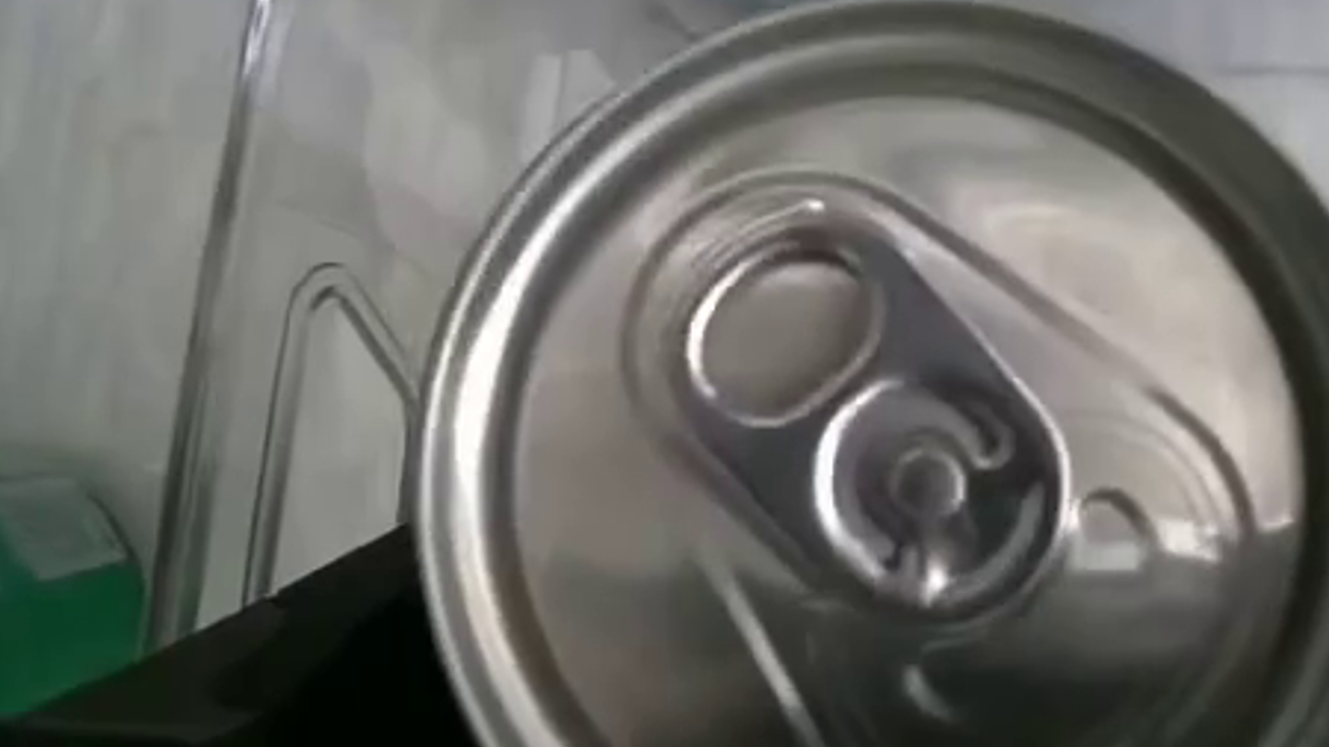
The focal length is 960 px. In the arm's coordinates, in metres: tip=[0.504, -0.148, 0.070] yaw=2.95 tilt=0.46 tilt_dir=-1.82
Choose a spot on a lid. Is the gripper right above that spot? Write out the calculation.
Lid: at (911, 441)
Where the gripper would land: (842, 511)
Offset right in the image ~ -0.001 m
Offset up in the image ~ 0.008 m
Image right, in the arm's axes = (cos(yaw), sin(yaw)) = (cos(2.95), sin(2.95)) = (-0.982, 0.190)
Image up, in the arm's axes = (-sin(yaw), cos(yaw)) = (-0.190, -0.982)
Move = offset right * image right + offset up * image up = -0.001 * (-0.982, 0.190) + 0.008 * (-0.190, -0.982) = (-0.001, -0.008) m
New position = tip + move = (0.504, -0.148) + (-0.001, -0.008) = (0.503, -0.156) m
Length of the move = sqrt((-0.001)**2 + (-0.008)**2) = 0.008 m
Lined up (within 0.02 m)? 0.008 < 0.02, so yes
